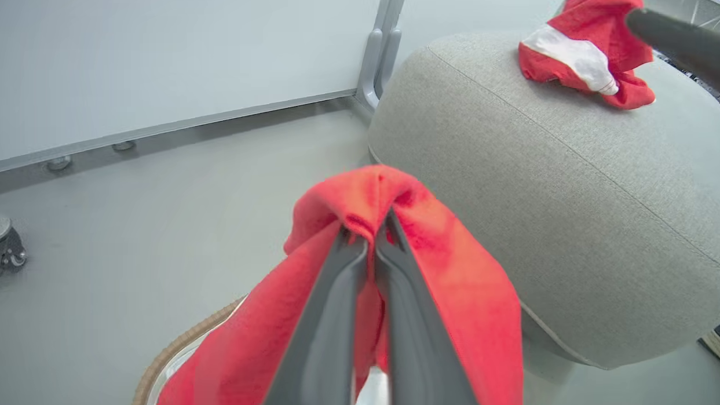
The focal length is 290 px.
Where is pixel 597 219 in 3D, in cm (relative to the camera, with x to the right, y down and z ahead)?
(27.9, 2.1, 32.2)

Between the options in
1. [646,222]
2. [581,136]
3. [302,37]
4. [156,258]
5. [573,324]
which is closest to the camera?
[646,222]

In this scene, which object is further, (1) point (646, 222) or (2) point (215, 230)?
(2) point (215, 230)

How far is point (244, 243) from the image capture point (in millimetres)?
502

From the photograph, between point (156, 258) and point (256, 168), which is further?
point (256, 168)

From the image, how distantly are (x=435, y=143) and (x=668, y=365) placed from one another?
0.699 m

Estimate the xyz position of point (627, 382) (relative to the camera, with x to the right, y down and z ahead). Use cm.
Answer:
(51.1, 34.6, 50.9)

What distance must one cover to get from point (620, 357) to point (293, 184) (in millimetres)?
604

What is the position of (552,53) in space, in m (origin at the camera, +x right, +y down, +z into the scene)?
(0.246, -0.191, 0.345)

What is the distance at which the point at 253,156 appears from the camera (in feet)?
2.076

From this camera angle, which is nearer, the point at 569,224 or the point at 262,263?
the point at 569,224

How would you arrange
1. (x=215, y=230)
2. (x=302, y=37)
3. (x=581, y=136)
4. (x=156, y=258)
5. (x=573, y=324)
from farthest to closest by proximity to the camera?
(x=302, y=37), (x=215, y=230), (x=156, y=258), (x=573, y=324), (x=581, y=136)

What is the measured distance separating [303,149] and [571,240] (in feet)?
1.815

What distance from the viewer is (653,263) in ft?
0.983

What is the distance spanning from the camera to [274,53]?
553mm

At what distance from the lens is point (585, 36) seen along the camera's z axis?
0.326 metres

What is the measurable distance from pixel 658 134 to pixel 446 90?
0.945 ft

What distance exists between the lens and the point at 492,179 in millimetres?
389

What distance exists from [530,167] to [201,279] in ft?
1.659

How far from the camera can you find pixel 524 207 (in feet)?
1.212

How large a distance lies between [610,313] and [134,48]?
75.3 centimetres

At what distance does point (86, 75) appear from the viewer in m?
0.393

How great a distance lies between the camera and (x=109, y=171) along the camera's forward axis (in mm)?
520
